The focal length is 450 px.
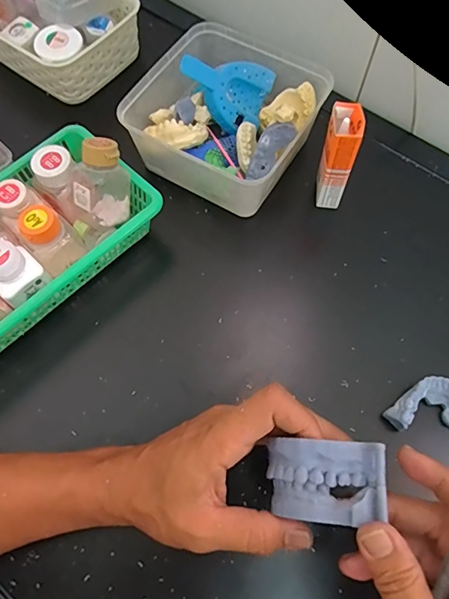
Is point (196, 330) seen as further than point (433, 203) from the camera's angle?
No

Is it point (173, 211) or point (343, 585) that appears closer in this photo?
point (343, 585)

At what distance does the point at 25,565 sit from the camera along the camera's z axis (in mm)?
330

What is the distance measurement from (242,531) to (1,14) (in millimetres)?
625

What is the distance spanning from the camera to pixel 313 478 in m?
0.257

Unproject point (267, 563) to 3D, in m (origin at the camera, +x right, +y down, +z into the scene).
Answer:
(0.032, 0.195, 0.330)

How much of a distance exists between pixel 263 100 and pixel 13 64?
30.1cm

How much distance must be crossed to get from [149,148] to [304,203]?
0.550 ft

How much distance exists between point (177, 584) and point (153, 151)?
1.230ft

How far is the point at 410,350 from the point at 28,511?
32.4cm

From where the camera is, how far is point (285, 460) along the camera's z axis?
10.48 inches

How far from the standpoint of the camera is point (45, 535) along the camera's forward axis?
1.005 ft

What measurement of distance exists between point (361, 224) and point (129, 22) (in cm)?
34.4

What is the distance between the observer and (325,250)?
0.440 metres

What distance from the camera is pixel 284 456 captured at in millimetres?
267

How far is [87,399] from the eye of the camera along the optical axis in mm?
382

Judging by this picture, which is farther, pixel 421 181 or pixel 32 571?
pixel 421 181

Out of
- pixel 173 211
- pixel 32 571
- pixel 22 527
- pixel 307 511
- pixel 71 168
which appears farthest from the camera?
pixel 173 211

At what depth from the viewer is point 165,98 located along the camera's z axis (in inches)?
18.42

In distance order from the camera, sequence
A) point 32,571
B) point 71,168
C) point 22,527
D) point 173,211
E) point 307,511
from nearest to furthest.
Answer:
point 307,511, point 22,527, point 32,571, point 71,168, point 173,211

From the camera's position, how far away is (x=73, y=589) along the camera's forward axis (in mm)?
325

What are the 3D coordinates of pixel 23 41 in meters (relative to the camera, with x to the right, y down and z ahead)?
(-0.221, -0.283, 0.491)

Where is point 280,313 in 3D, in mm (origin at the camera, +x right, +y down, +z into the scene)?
(52, 13, 410)
